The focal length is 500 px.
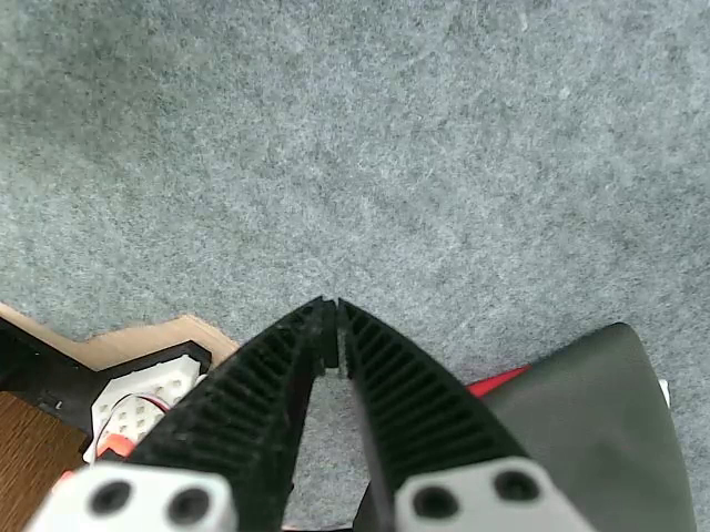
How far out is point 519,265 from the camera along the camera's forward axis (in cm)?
24.2

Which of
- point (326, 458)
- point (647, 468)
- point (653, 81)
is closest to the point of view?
point (653, 81)

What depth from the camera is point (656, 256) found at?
0.783 ft

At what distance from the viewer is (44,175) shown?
0.750ft

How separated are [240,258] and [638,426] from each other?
21.5 cm

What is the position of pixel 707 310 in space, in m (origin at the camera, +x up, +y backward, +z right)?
(-0.026, -0.250, 0.178)

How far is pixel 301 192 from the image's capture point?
0.754 feet

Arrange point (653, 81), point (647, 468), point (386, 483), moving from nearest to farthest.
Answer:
1. point (386, 483)
2. point (653, 81)
3. point (647, 468)

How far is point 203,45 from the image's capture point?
20.5 centimetres

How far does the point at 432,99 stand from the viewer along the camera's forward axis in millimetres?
211

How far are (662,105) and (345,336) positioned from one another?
0.586 feet

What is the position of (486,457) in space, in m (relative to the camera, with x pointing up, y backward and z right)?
(-0.033, -0.083, 0.023)

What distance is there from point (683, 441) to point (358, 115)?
0.259 metres

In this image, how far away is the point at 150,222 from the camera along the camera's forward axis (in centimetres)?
23.7

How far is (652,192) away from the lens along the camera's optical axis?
0.740 ft

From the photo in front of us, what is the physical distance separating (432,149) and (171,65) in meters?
0.115

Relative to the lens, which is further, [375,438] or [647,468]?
[647,468]

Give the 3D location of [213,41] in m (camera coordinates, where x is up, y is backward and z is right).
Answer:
(0.088, -0.205, -0.055)

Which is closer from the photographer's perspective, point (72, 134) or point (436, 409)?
point (436, 409)

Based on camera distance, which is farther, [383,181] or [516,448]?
[383,181]

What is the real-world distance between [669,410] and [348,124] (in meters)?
0.213

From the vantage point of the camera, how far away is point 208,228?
23.8cm

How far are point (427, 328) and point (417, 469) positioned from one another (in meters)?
0.178
